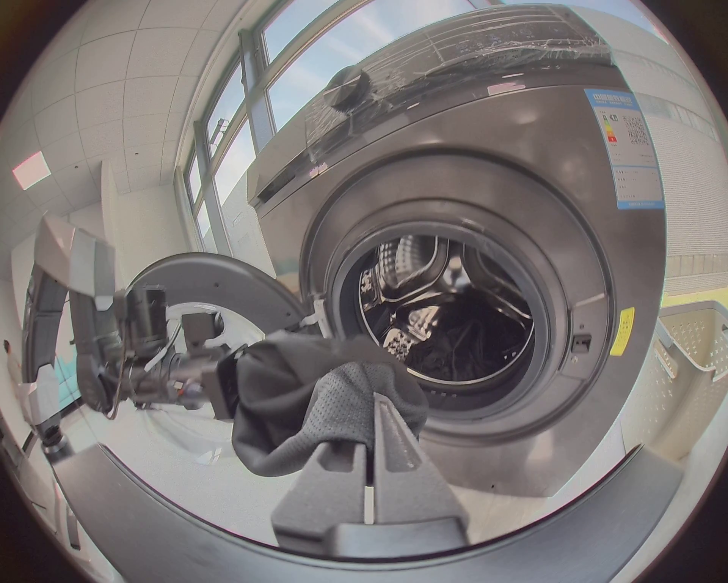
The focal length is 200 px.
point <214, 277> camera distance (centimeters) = 27.2
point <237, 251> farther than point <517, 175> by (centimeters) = 192.9
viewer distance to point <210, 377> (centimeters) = 11.9
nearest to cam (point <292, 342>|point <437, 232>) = point <292, 342>
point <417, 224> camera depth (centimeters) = 20.3
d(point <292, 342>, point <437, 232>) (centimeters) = 17.2
